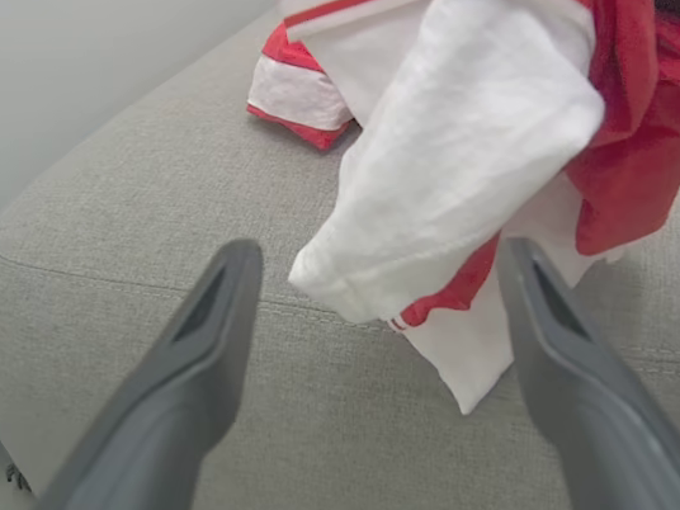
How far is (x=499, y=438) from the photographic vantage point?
0.292m

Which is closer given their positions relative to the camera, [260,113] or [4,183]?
[260,113]

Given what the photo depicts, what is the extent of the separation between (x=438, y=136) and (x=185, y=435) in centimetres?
10.1

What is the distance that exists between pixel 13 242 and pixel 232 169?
0.147m

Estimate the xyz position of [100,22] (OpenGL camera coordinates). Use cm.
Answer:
(-33.6, 33.0, -88.2)

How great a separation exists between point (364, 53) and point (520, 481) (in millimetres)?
216

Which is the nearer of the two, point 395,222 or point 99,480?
point 99,480

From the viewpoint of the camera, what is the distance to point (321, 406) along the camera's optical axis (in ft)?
1.059

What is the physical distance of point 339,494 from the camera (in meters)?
0.348

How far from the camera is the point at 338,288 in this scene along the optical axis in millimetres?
179

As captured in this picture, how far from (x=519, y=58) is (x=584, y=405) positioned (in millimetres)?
108

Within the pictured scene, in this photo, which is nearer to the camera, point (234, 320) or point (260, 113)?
point (234, 320)

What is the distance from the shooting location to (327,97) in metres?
0.374

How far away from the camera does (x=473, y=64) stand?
152 millimetres

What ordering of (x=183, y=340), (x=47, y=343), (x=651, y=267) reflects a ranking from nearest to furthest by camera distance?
(x=183, y=340), (x=651, y=267), (x=47, y=343)

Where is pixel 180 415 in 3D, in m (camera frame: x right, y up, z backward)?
(-0.019, -0.020, -0.081)

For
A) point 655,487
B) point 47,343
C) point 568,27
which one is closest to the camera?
point 655,487

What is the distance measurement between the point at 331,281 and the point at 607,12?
0.343 ft

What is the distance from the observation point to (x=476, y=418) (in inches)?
11.54

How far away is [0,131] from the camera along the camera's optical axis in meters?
0.751

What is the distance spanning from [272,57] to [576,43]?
281 mm

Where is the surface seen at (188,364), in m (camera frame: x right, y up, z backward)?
(-0.020, -0.014, -0.084)

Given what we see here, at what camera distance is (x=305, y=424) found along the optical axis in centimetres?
33.1
